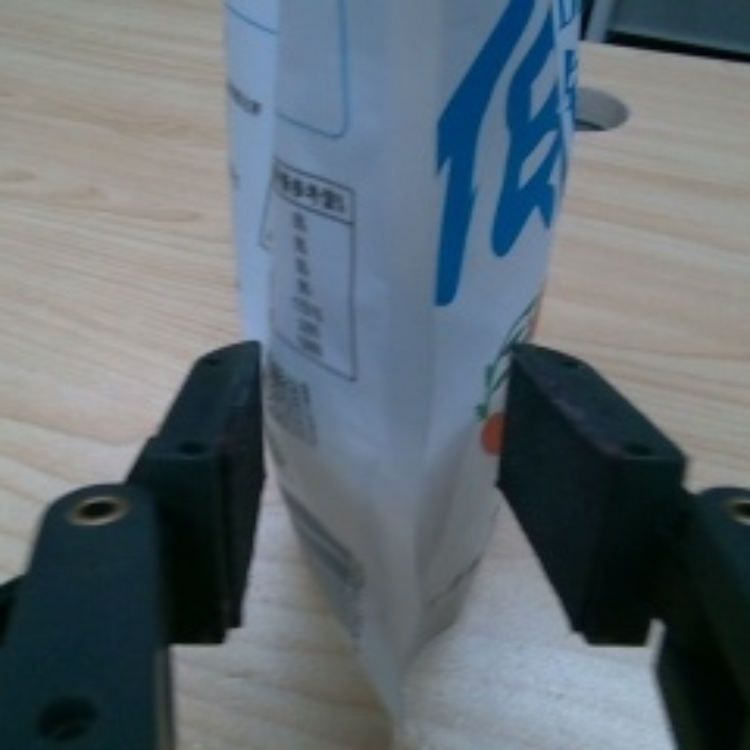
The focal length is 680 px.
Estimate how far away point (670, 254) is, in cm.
24.5
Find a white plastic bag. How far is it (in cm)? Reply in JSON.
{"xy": [426, 85], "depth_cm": 6.8}
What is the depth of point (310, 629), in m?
0.155
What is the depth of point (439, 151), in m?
0.072
